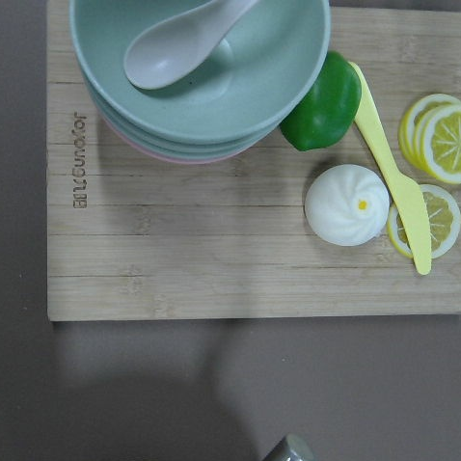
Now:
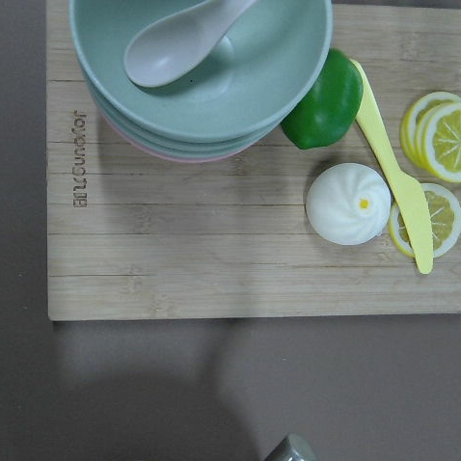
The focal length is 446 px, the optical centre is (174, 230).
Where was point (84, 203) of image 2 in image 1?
[84, 204]
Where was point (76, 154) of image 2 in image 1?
[76, 156]
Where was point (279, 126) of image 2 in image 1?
[278, 128]
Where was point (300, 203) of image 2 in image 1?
[299, 205]
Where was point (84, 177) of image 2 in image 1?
[84, 179]
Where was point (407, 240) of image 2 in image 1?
[405, 241]
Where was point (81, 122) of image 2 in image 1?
[81, 124]
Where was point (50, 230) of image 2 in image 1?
[50, 231]
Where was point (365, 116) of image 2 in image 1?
[363, 117]
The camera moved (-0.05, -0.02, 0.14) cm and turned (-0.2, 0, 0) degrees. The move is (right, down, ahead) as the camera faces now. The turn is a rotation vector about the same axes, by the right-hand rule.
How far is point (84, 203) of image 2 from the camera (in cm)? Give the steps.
In image 1: (84, 204)
Lens distortion: small
Corrected for the turn = (84, 204) rotated by (0.2, 0, 0) degrees = (84, 202)
Shift in y = 202 - 203 = -1 px, too small to triangulate
Depth by eye: about 32.8 cm
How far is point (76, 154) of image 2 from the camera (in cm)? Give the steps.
In image 1: (76, 156)
Lens distortion: small
Corrected for the turn = (76, 156) rotated by (0.2, 0, 0) degrees = (76, 154)
Shift in x = 76 - 76 = 0 px, too small to triangulate
Depth by eye: about 32.6 cm
